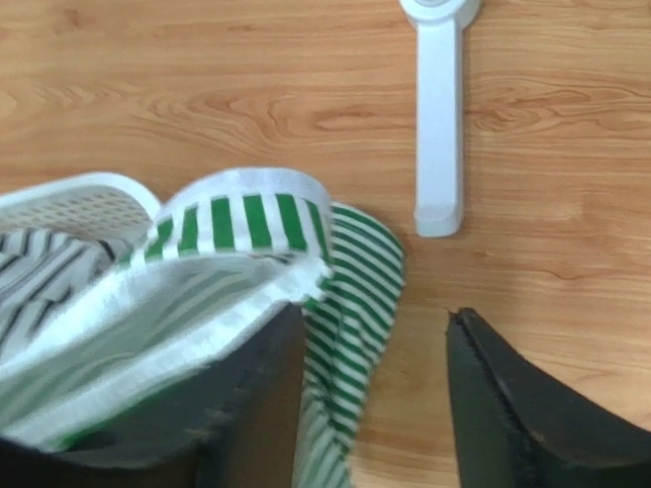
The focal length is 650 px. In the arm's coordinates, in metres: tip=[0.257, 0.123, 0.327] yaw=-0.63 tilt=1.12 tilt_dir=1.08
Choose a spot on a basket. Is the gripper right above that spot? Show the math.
Basket: at (92, 205)
Going straight down, the gripper lands at: (513, 361)
Offset right in the image ≈ -0.304 m
Offset up in the image ≈ 0.120 m
Image right, in the arm's axes = (cos(yaw), sin(yaw)) = (cos(-0.63), sin(-0.63)) = (0.808, -0.589)
Image up, in the arm's axes = (-sin(yaw), cos(yaw)) = (0.589, 0.808)
Move = offset right × image right + offset up × image up = -0.304 × (0.808, -0.589) + 0.120 × (0.589, 0.808) = (-0.175, 0.276) m
Target = tip + move = (0.257, 0.123) + (-0.175, 0.276) = (0.082, 0.399) m
Length of the move = √((-0.175)² + 0.276²) = 0.327 m
Lined up (within 0.02 m)? 0.327 ≥ 0.02, so no
